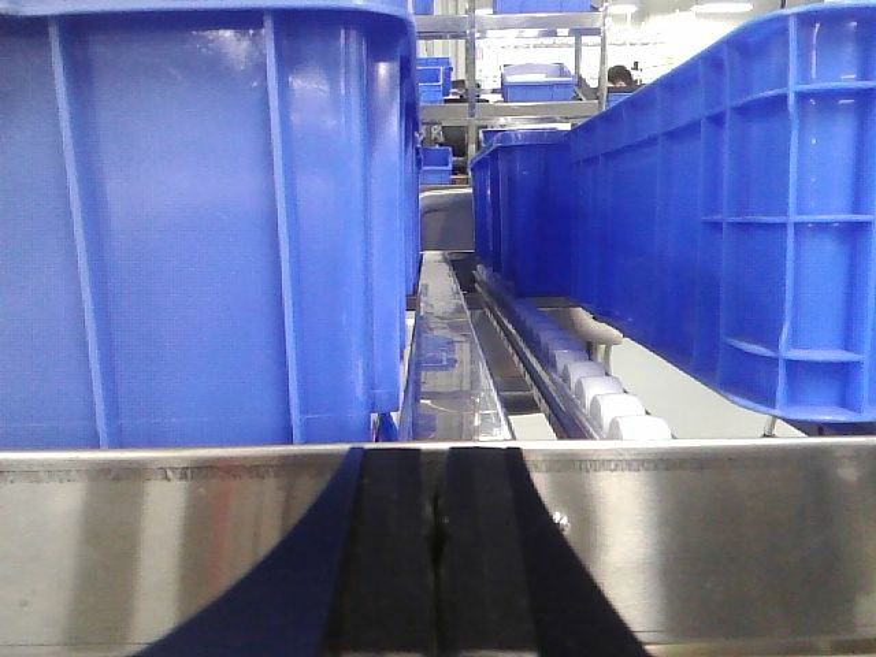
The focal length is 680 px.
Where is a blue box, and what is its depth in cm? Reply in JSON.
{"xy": [726, 245], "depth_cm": 32.1}
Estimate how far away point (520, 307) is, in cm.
68.0
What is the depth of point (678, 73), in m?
0.34
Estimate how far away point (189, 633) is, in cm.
6.7
